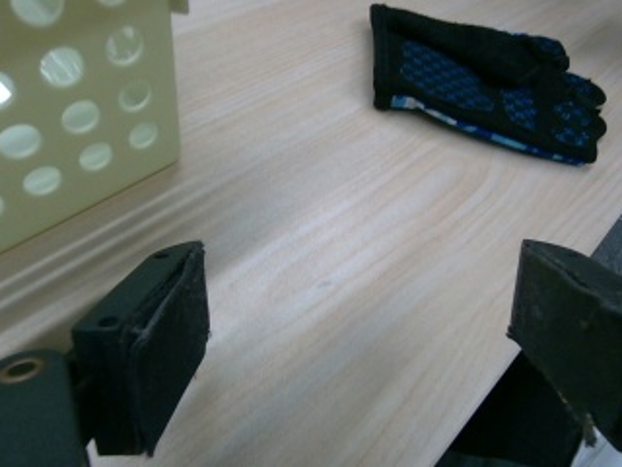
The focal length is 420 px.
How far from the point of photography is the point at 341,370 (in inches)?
4.79

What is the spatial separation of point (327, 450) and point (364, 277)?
5.3cm

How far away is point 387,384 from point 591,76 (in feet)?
0.730

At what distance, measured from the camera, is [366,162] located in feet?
0.552

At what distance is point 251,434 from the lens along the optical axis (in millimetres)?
109

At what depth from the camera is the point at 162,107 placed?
4.96 inches

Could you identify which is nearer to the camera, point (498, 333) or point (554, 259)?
point (554, 259)

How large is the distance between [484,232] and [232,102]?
113 mm

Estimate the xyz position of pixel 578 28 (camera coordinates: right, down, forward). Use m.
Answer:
(0.172, -0.132, 0.263)

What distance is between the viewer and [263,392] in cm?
11.5

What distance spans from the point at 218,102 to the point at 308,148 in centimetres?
4.2

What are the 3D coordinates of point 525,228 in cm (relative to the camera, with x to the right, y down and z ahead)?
(8.5, -0.2, 16.3)

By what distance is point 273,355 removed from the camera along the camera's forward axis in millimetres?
121

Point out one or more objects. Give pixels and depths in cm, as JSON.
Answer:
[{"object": "pale yellow perforated basket", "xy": [41, 125], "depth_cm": 10.3}]

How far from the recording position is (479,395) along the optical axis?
0.124 metres

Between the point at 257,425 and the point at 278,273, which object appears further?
the point at 278,273

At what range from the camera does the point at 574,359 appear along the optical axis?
0.235ft

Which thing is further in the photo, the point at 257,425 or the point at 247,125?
the point at 247,125
